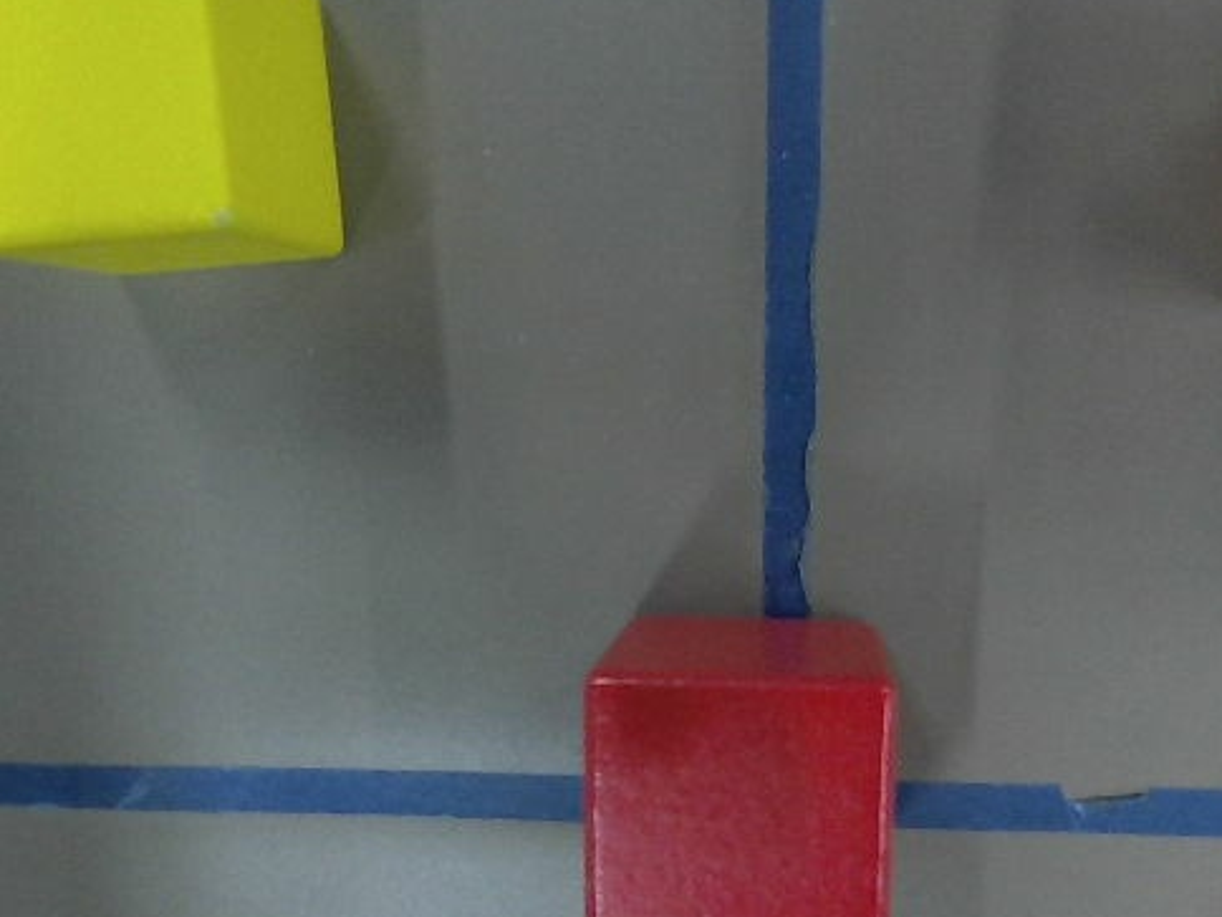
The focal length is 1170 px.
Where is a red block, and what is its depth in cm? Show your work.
Position in the image: (738, 733)
Endpoints: (586, 788), (891, 797)
Span in pixels = √((891 − 586)² + (797 − 788)²) = 305 px
True span ≈ 4.9 cm
Depth = focal length × true span ÷ span in pixels = 1170 × 4.9 ÷ 305 = 18.8 cm
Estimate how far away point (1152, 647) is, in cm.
22.5
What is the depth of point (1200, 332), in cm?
21.5
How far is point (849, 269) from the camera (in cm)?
21.9
